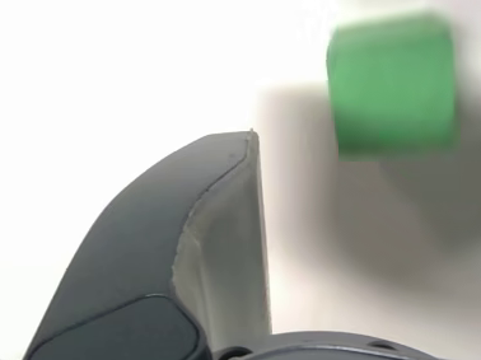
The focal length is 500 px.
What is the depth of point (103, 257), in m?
0.083
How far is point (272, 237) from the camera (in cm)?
24.7
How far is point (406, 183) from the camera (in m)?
0.220
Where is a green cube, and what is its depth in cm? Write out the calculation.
Pixel: (393, 85)
Endpoints: (329, 87), (456, 75)
Size in pixels = √((456 − 329)² + (87 − 75)²) = 128 px
Physical size ≈ 4.0 cm
Depth = focal length × physical size / size in pixels = 500 × 4.0 / 128 = 15.6 cm
